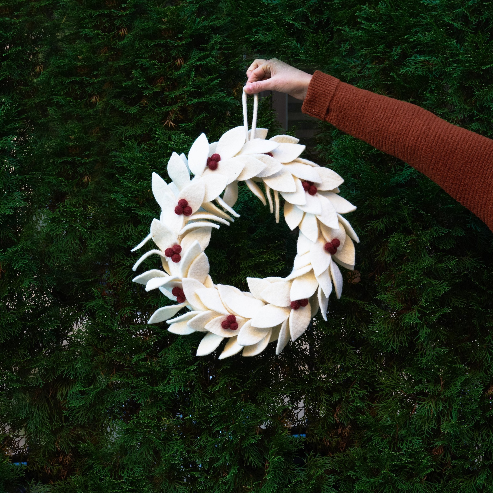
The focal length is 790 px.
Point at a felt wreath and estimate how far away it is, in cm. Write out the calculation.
Location: (205, 215)
Edge pixels: (227, 357), (256, 94)
Size in pixels = √((256 - 227)² + (357 - 94)²) = 265 px
Actual size ≈ 45.0 cm
Depth = focal length · actual size / size in pixels = 790 · 45.0 / 265 = 134.2 cm
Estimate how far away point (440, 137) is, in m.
1.264
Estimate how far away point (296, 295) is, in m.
1.330
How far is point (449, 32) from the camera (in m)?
1.448
